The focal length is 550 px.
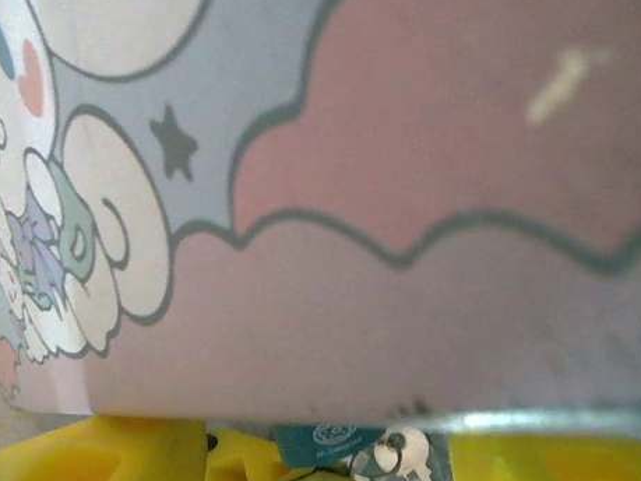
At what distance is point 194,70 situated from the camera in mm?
51

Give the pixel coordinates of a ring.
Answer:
[360,478]

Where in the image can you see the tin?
[435, 160]

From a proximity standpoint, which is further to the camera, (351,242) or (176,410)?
(176,410)

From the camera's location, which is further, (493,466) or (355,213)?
(493,466)

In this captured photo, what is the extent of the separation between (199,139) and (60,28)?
2.2 cm

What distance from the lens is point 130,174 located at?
61 mm

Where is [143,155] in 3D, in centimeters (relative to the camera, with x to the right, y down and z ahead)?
(-1.9, -0.9, 5.9)

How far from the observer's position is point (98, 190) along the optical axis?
0.07 meters

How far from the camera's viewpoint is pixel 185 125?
0.176 ft

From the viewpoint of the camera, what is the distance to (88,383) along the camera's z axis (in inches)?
3.25

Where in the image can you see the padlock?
[326, 438]

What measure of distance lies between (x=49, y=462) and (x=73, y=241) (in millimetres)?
29

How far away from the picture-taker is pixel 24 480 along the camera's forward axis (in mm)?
68

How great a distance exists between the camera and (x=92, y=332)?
7.7cm

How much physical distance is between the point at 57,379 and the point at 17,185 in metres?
0.03

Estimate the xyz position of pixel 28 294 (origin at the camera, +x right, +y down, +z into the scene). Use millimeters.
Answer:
(-45, 8, 85)

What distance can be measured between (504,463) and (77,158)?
0.211 ft

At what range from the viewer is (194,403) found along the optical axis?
70 mm
